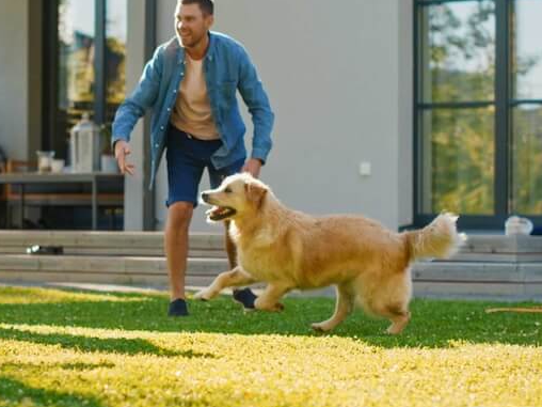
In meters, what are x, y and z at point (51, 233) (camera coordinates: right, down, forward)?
(-1.85, 0.25, 11.82)

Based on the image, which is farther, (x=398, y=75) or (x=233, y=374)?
(x=398, y=75)

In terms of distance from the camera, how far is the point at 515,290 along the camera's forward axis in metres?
9.68

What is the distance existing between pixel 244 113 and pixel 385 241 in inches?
249

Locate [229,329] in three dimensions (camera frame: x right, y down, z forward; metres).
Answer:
(-0.19, 0.59, 6.59)

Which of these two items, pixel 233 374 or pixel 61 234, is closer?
pixel 233 374

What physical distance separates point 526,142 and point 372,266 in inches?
223

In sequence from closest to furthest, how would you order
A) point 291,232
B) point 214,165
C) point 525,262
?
point 291,232
point 214,165
point 525,262

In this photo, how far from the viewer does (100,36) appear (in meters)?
15.1

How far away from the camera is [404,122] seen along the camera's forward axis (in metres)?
12.0

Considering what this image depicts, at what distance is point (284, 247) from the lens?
255 inches

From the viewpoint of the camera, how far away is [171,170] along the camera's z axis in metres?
7.73

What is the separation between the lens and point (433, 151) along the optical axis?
12.1m

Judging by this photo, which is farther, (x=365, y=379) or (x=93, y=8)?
(x=93, y=8)

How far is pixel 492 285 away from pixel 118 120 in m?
3.36

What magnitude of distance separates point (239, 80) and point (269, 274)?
1.46 meters

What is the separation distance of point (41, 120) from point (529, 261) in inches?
270

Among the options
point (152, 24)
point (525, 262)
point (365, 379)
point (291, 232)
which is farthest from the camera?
point (152, 24)

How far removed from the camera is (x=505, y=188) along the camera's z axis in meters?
11.8

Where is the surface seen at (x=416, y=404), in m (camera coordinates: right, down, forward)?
(0.41, 0.57, 4.05)

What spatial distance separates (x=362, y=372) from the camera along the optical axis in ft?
15.8

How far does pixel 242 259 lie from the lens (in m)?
6.62

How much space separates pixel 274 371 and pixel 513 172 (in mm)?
7334
